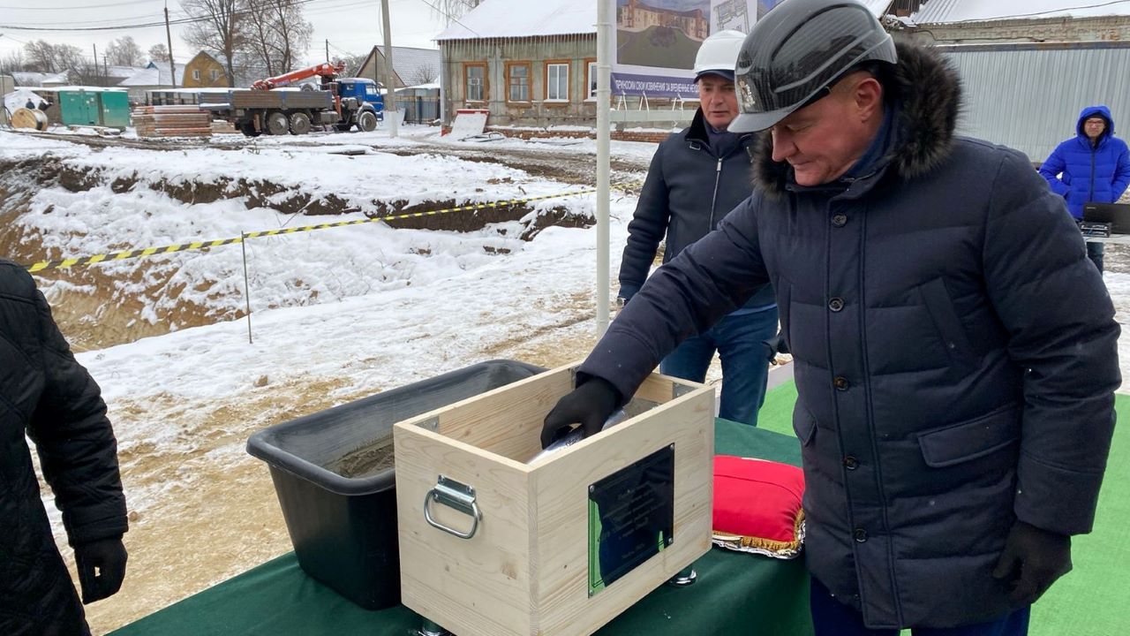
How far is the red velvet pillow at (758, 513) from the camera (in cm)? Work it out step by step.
Edge pixels: (758, 458), (758, 554)
Real span ~ 22.6 cm
Span in pixels = 554 - 458 = 96 px
Focal length ~ 820 px
Distance = focal length * real span / span in pixels = 820 * 22.6 / 96 = 193.0 cm
